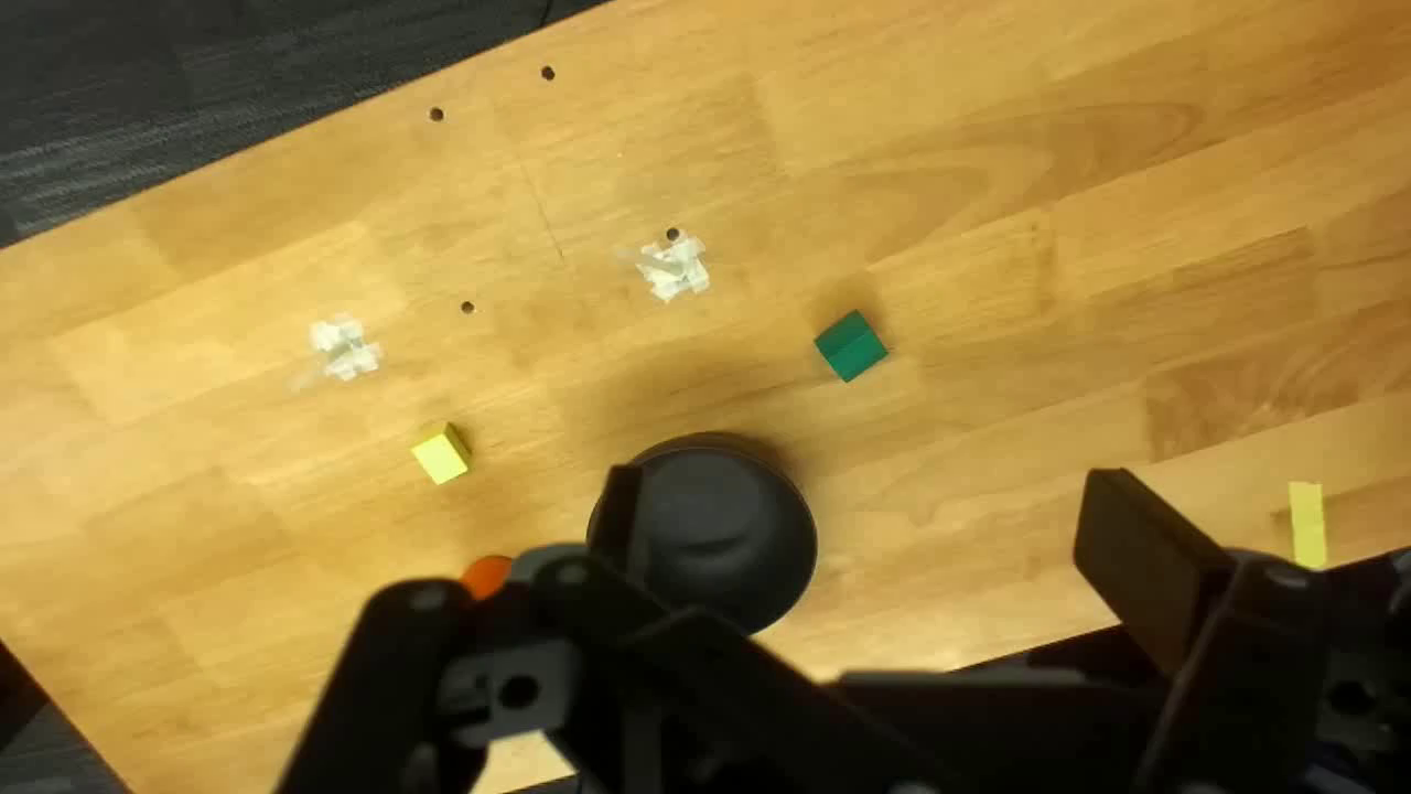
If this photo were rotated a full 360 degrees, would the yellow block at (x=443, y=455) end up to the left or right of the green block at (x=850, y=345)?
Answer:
left
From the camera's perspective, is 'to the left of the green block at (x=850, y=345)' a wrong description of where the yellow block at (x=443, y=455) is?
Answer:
no
